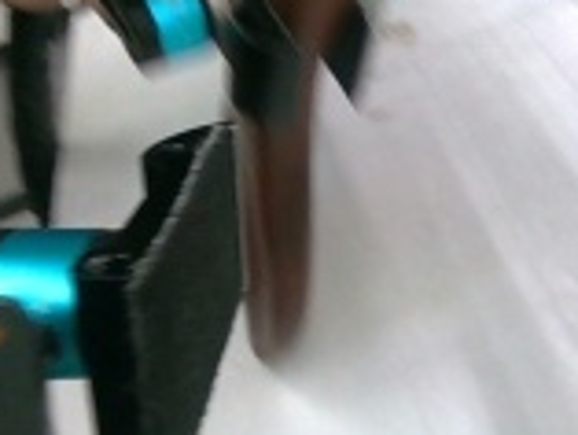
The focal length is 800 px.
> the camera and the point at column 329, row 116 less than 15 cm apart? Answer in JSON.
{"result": false}
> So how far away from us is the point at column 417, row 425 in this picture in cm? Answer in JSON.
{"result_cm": 22}
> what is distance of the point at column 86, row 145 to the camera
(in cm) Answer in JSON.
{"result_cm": 39}
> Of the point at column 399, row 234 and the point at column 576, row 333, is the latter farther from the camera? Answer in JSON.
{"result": false}
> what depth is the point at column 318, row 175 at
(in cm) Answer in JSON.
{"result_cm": 31}
